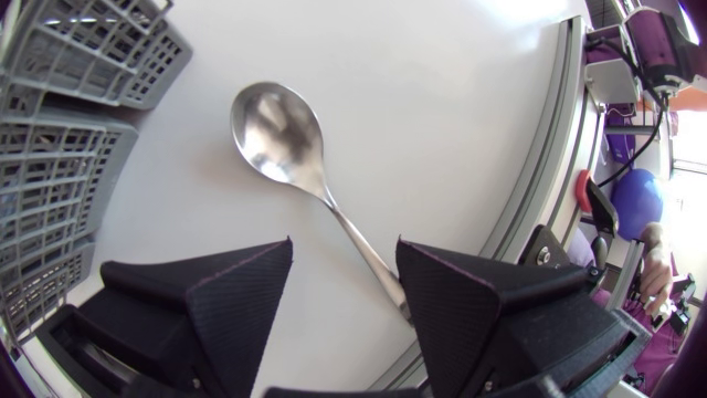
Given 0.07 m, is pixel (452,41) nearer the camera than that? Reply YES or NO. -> NO
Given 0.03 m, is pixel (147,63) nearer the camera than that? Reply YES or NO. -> NO
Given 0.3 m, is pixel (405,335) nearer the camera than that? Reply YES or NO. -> YES
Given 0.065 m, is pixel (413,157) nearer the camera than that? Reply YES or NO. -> NO
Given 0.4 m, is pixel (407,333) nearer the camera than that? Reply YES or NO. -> YES
